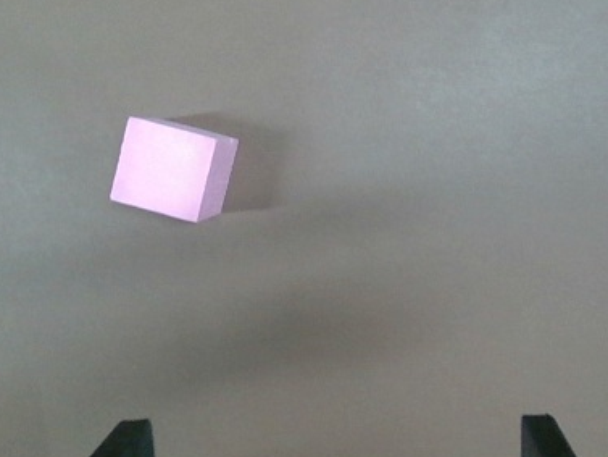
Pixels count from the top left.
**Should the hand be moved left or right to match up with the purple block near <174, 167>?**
Left

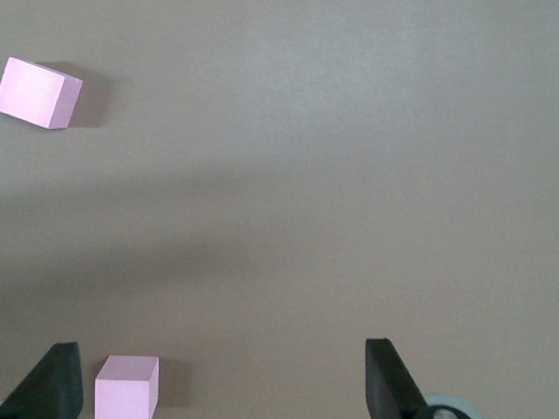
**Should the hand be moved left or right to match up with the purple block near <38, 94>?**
Left

